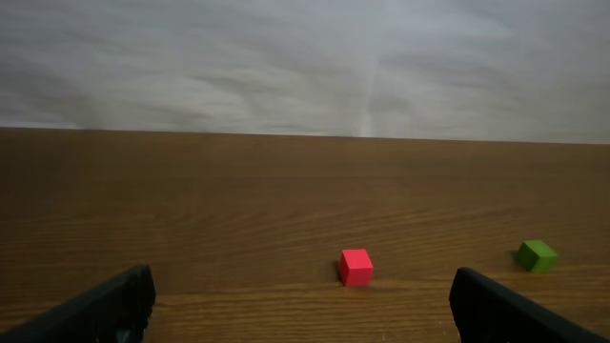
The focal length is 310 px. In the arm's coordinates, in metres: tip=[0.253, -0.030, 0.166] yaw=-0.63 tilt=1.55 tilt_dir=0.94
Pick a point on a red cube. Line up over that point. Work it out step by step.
Red cube: pixel (355, 267)
Where the gripper would land: below the image
Offset right in the image ≈ 0.063 m
Offset up in the image ≈ 0.165 m
Image right, in the arm's axes = (cos(yaw), sin(yaw)) = (cos(-0.63), sin(-0.63)) = (0.808, -0.589)
Image up, in the arm's axes = (-sin(yaw), cos(yaw)) = (0.589, 0.808)
Move = offset right × image right + offset up × image up = 0.063 × (0.808, -0.589) + 0.165 × (0.589, 0.808) = (0.148, 0.096) m
Target = tip + move = (0.253, -0.030) + (0.148, 0.096) = (0.401, 0.066) m
Distance to move = √(0.148² + 0.096²) = 0.176 m
Already lined up (within 0.02 m)? 0.176 ≥ 0.02, so no
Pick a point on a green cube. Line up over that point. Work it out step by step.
Green cube: pixel (538, 256)
Where the gripper would land: below the image
Offset right in the image ≈ 0.281 m
Offset up in the image ≈ 0.215 m
Image right, in the arm's axes = (cos(yaw), sin(yaw)) = (cos(-0.63), sin(-0.63)) = (0.808, -0.589)
Image up, in the arm's axes = (-sin(yaw), cos(yaw)) = (0.589, 0.808)
Move = offset right × image right + offset up × image up = 0.281 × (0.808, -0.589) + 0.215 × (0.589, 0.808) = (0.354, 0.008) m
Target = tip + move = (0.253, -0.030) + (0.354, 0.008) = (0.607, -0.022) m
Distance to move = √(0.354² + 0.008²) = 0.354 m
Already lined up (within 0.02 m)? 0.354 ≥ 0.02, so no
